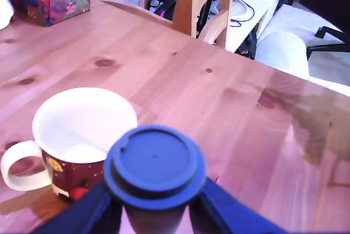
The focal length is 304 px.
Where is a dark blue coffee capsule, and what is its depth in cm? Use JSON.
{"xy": [155, 169], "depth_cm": 9.5}
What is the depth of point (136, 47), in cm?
47.5
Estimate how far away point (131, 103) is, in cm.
38.0
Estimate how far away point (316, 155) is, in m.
0.35
